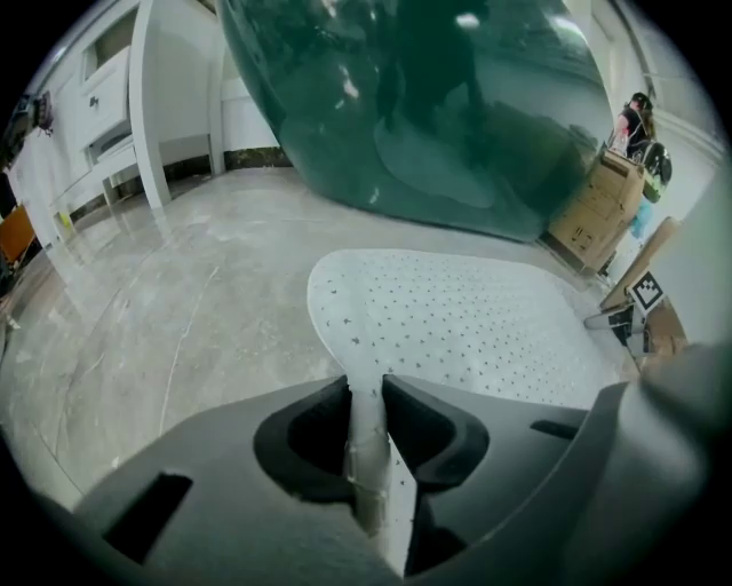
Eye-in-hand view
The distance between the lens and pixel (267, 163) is 59.0 cm.
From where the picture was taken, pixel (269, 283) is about 16.4 cm away.
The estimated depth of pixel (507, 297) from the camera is 19.6 cm.
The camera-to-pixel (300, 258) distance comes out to 20.0 cm.
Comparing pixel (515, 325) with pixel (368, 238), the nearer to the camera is pixel (515, 325).
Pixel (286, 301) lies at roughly 15.2 cm from the camera.
